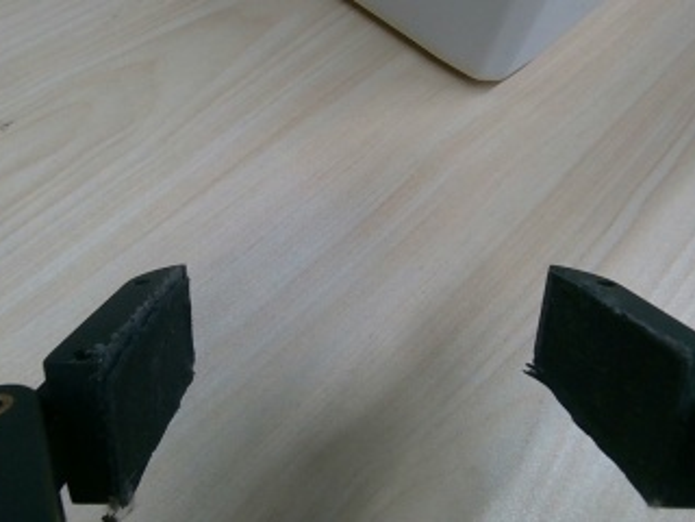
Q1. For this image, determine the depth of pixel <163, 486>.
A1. Roughly 12.1 centimetres.

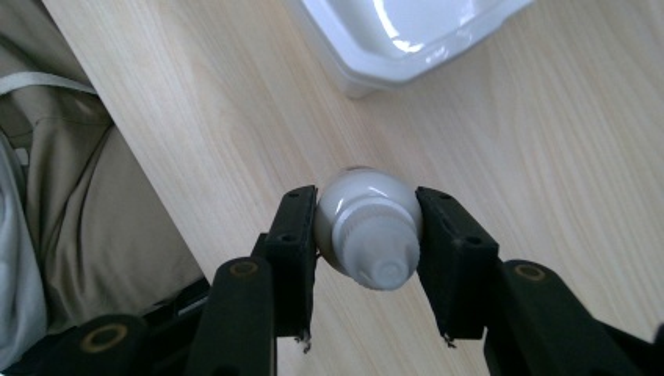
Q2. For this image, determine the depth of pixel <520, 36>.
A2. Roughly 24.3 centimetres.

